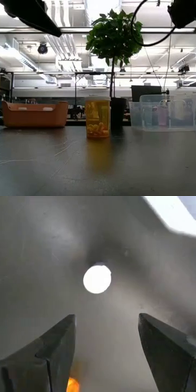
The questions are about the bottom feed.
1. Along the gripper's pointing direction, would the white-capped bottle at <97, 278> lie beyond a 47mm advance? Return JSON.
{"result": true}
2. up or down, tool frame, gripper line to the white-capped bottle at <97, 278>, how far
Measure in millimeters. Return JSON. Count up as positive.
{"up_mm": 5}
3. Estimate how far the white-capped bottle at <97, 278> sits to the left or right of the gripper tips. Measure in millimeters. Return JSON. Positive means left.
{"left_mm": 7}
